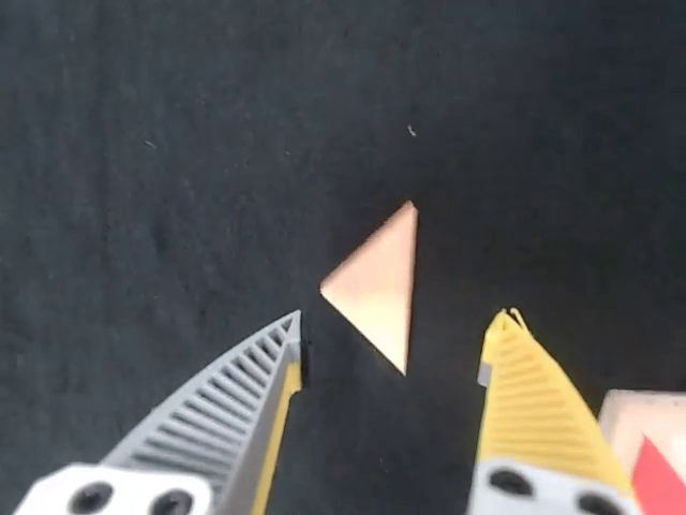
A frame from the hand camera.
Find the distance between the tray at (643, 412) and the camera. A rough figure will do. about 14 cm
the depth at the point at (192, 254)? A rough figure will do. about 13 cm
Estimate the camera's range to the point at (97, 358). A rough figure will do. about 14 cm
What distance separates the tan triangle at (375, 281) from the camera? A rough figure will do. about 13 cm
Order the point at (45, 489) and the point at (319, 461) by distance to the camera: which is closest? the point at (45, 489)
Guess how far the point at (538, 238) is from the lens. A rough figure will do. about 13 cm
I need the actual distance from the tan triangle at (375, 281) to the point at (538, 238), not the on-screen one. A rough figure will do. about 5 cm
Estimate how far from the lens the point at (540, 78) is. A rough figure will do. about 12 cm
